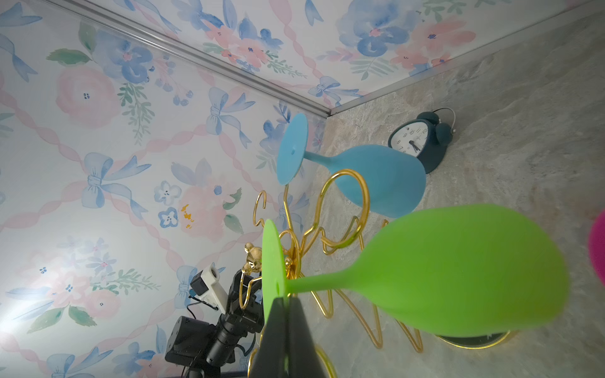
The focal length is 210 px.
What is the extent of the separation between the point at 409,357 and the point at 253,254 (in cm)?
36.3

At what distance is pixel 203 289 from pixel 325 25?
0.55 m

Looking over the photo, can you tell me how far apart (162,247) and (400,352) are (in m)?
0.67

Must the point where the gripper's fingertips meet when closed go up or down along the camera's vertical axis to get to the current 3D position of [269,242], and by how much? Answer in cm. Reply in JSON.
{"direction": "up", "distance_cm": 2.1}

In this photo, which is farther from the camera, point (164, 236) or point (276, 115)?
point (276, 115)

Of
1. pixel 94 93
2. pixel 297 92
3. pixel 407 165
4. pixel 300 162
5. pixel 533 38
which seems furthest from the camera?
pixel 297 92

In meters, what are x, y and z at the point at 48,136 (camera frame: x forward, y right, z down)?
(0.542, -0.607, -0.127)

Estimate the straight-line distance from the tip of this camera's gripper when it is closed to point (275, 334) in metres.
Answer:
0.02

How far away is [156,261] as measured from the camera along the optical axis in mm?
660

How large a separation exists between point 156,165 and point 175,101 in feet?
0.64

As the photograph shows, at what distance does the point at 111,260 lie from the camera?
0.61 meters

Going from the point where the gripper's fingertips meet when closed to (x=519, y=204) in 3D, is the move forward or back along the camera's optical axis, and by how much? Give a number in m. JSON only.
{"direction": "forward", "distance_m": 0.185}

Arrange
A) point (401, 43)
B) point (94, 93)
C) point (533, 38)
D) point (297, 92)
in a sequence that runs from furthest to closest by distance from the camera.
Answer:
point (297, 92) > point (94, 93) > point (401, 43) > point (533, 38)

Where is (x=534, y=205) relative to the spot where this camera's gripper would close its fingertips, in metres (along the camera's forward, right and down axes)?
(0.173, 0.315, -0.031)

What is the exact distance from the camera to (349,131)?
0.65 meters

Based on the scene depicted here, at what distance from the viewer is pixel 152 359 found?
697 millimetres

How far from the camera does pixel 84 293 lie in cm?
60.1

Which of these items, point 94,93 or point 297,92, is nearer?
point 94,93

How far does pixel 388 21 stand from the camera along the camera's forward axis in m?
0.38

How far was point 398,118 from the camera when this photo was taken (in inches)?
19.35

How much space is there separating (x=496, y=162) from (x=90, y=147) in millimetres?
885

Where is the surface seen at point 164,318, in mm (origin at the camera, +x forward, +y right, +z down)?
(694, -396, 399)

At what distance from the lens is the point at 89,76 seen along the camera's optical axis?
0.57 metres

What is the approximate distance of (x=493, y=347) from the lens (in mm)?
274

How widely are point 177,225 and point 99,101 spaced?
385 mm

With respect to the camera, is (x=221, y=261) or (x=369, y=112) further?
(x=221, y=261)

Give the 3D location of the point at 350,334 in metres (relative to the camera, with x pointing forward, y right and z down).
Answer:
(0.490, 0.151, 0.316)
